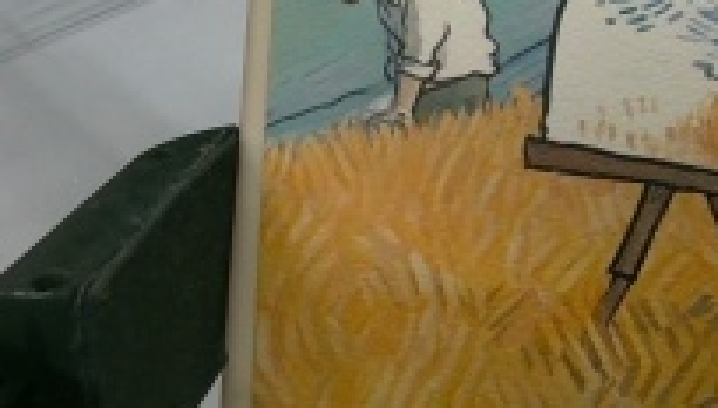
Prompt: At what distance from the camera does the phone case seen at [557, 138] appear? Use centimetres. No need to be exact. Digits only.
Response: 8

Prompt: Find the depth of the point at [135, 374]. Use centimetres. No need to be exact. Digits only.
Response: 7

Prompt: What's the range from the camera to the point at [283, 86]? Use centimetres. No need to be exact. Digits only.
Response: 9

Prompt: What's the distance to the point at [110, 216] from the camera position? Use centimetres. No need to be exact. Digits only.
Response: 8

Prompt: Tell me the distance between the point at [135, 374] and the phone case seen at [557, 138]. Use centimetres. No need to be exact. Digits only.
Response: 5

